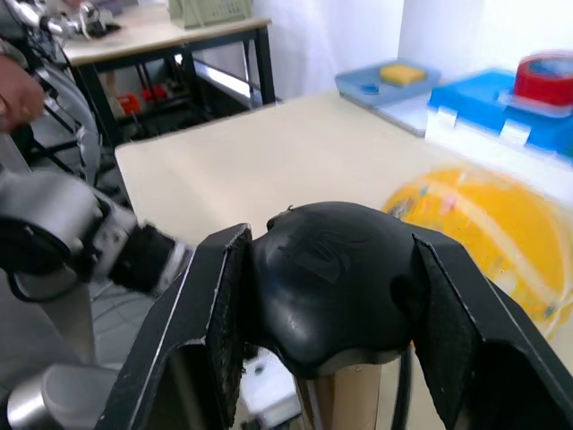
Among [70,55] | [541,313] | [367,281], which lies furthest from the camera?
[70,55]

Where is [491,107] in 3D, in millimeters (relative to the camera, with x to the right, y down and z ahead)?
(312, -157, 533)

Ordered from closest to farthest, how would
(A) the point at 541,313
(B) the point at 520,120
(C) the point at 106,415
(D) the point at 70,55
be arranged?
(C) the point at 106,415, (A) the point at 541,313, (B) the point at 520,120, (D) the point at 70,55

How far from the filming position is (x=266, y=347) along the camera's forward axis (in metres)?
0.075

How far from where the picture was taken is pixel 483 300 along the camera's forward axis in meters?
0.063

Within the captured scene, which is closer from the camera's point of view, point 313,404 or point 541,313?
point 313,404

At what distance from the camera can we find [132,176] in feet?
2.123

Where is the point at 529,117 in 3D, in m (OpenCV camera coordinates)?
(0.358, -0.137, 0.516)

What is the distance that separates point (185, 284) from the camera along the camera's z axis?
68mm

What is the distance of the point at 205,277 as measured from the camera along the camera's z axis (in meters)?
0.069

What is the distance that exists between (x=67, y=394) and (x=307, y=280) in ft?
1.409

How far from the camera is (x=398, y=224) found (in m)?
0.087

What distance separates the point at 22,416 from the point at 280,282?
16.96 inches

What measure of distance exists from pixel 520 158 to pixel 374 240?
0.542m

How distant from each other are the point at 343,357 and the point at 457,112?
607 millimetres

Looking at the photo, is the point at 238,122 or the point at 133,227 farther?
the point at 238,122

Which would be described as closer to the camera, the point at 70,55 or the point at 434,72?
the point at 434,72

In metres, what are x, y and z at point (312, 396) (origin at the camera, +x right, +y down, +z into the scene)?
(0.006, 0.044, 0.082)

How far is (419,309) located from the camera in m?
0.073

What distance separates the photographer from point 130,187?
619 millimetres

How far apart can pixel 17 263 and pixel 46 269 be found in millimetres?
19

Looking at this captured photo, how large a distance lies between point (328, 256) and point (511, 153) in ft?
1.822

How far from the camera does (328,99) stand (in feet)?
2.780
